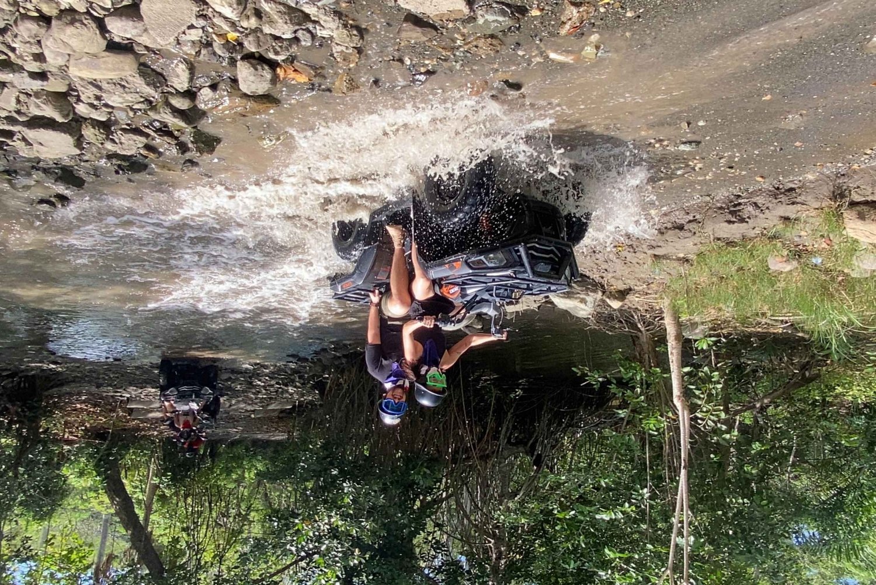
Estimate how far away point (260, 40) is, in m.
2.328
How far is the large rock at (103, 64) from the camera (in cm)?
234.0
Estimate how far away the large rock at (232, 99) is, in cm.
265.4
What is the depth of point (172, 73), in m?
2.449
